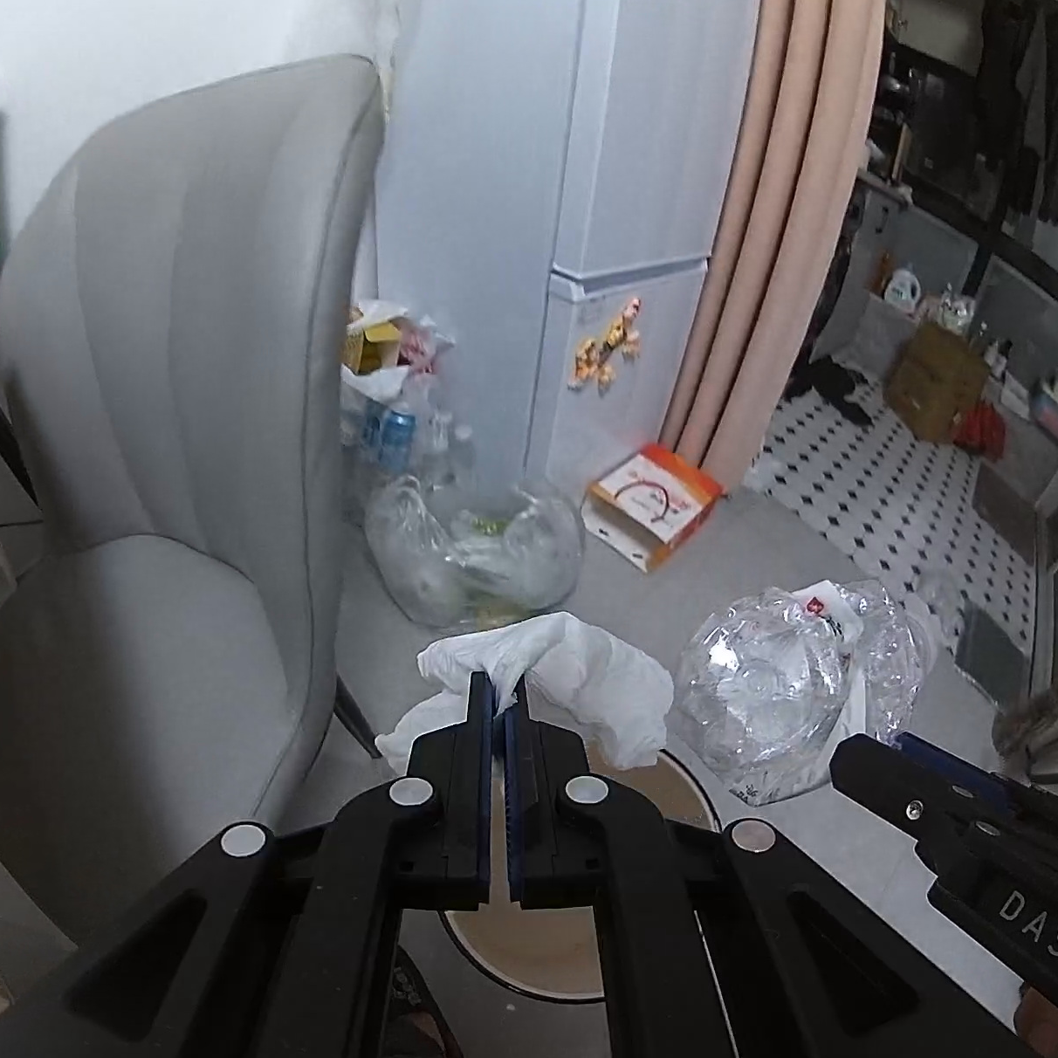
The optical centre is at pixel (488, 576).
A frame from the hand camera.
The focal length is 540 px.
Operator: Report x, y, z in cm for the white tissue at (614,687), relative to the camera, with axes x right, y up, z backward.
Robot: (3.2, -3.5, -13.2)
